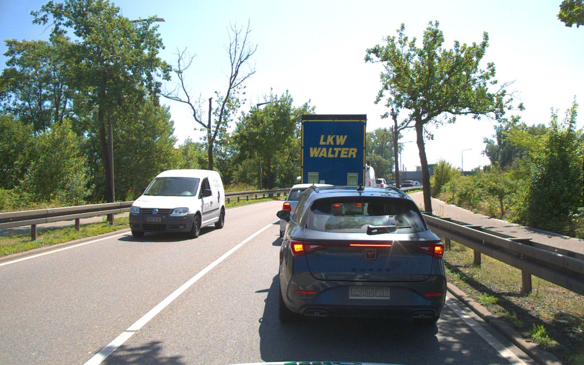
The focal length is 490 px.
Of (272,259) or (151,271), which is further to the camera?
(272,259)

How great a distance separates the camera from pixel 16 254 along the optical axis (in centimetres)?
943

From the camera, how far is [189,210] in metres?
13.3

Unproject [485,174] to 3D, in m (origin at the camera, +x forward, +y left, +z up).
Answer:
(28.15, -10.80, 0.26)

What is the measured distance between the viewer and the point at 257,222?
18.1m

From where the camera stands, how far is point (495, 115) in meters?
14.4

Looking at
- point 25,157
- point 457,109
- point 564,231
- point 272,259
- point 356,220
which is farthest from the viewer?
point 25,157

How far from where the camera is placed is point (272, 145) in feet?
134

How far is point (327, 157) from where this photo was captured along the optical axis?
19406 mm

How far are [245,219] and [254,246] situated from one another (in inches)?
306

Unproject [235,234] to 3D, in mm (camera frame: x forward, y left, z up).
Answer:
(13919, 1742, -1501)

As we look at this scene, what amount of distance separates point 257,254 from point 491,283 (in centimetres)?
504

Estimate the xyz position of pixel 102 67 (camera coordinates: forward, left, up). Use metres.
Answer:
(15.67, 6.19, 3.39)

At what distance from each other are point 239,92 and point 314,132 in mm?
11334

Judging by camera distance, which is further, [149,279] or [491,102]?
[491,102]

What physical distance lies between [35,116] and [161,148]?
49.5 feet

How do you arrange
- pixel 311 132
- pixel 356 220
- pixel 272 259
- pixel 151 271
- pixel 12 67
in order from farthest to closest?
pixel 12 67 > pixel 311 132 > pixel 272 259 > pixel 151 271 > pixel 356 220

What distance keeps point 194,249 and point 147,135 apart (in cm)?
2055

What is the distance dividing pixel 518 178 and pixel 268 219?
397 inches

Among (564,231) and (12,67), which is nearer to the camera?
(564,231)

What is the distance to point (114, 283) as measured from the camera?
7.23m

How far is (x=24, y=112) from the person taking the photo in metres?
40.7

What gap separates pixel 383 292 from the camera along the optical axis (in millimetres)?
4344
